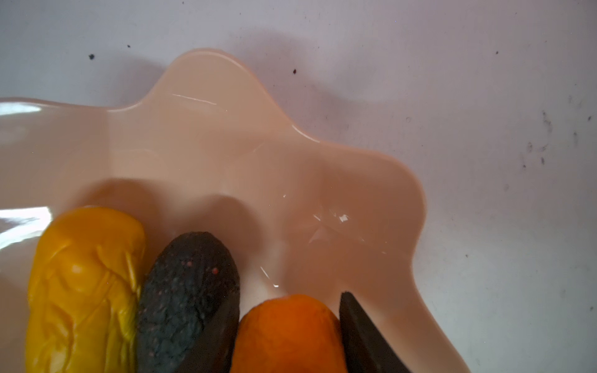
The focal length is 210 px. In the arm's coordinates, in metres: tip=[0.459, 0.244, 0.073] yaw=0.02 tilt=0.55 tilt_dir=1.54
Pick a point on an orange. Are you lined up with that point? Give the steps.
Orange: pixel (291, 333)
Spot straight below the gripper: (285, 304)
Error right in the picture ≈ 0.001 m
Error up in the picture ≈ 0.000 m
Picture right, in the arm's axes = (cos(yaw), sin(yaw)) = (cos(0.02), sin(0.02)) = (1.000, 0.020)
Picture up, in the arm's axes = (-sin(yaw), cos(yaw)) = (-0.020, 1.000)
Move = error right × picture right + error up × picture up = 0.001 × (1.000, 0.020) + 0.000 × (-0.020, 1.000) = (0.001, 0.000) m
Target = tip + move = (0.459, 0.244) + (0.001, 0.000) = (0.460, 0.244) m
Distance to move = √(0.001² + 0.000²) = 0.001 m
Lined up (within 0.02 m)? 0.001 < 0.02, so yes
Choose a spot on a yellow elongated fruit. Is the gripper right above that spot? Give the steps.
Yellow elongated fruit: pixel (84, 291)
Spot straight below the gripper: (285, 304)
Error right in the picture ≈ -0.086 m
Error up in the picture ≈ 0.008 m
Picture right, in the arm's axes = (cos(yaw), sin(yaw)) = (cos(0.02), sin(0.02)) = (1.000, 0.020)
Picture up, in the arm's axes = (-sin(yaw), cos(yaw)) = (-0.020, 1.000)
Move = error right × picture right + error up × picture up = -0.086 × (1.000, 0.020) + 0.008 × (-0.020, 1.000) = (-0.086, 0.006) m
Target = tip + move = (0.459, 0.244) + (-0.086, 0.006) = (0.373, 0.250) m
Distance to move = √((-0.086)² + 0.006²) = 0.086 m
Lined up (within 0.02 m)? 0.086 ≥ 0.02, so no
